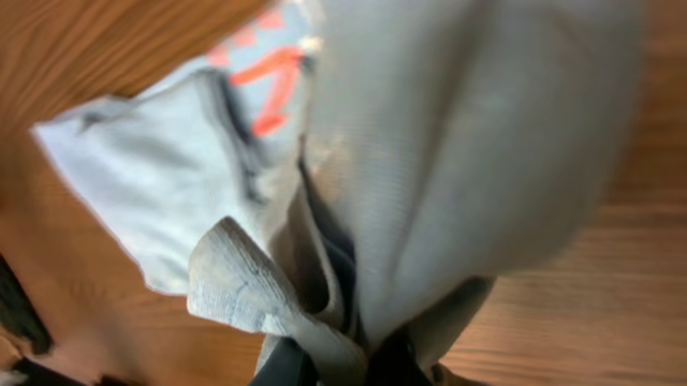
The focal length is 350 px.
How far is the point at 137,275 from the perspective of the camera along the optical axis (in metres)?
0.396

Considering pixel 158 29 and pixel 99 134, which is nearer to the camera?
pixel 158 29

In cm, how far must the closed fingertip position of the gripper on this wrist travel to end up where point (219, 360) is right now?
35.9

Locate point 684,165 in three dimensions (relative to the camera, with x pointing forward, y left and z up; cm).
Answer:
(13.9, -13.8, 1.0)

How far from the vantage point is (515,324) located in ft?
0.664

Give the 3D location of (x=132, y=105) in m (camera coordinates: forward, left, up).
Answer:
(0.276, 0.166, 0.069)

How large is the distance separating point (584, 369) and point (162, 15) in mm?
335

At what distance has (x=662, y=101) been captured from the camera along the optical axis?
134 mm

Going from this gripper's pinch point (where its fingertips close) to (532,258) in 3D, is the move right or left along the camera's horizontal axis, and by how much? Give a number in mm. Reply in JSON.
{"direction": "right", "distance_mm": 102}

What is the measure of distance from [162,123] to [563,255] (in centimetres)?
28.0

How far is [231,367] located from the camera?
0.384 meters

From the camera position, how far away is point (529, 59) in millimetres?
149

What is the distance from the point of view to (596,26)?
136 mm

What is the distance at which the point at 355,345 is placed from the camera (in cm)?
6.4

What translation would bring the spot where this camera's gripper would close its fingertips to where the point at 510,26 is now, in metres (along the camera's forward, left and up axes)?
(0.052, -0.073, 0.105)

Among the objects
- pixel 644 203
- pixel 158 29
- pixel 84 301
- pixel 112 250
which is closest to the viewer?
pixel 644 203

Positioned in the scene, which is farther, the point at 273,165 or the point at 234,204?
the point at 234,204

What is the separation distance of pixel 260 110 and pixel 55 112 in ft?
0.818

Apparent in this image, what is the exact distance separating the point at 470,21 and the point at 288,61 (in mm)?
102

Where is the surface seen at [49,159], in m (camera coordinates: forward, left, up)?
(0.378, 0.318, 0.036)

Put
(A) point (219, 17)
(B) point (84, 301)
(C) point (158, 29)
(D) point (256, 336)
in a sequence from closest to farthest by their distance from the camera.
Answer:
1. (A) point (219, 17)
2. (C) point (158, 29)
3. (D) point (256, 336)
4. (B) point (84, 301)

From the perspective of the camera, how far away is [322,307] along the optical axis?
0.270 ft

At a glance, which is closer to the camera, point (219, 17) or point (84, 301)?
point (219, 17)

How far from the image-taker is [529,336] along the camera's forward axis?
20.1 cm

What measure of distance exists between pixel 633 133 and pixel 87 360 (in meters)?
0.829

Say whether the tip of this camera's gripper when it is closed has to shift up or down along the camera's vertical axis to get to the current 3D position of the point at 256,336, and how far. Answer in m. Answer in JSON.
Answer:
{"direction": "down", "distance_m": 0.104}

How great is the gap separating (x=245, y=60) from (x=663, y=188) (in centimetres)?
22.2
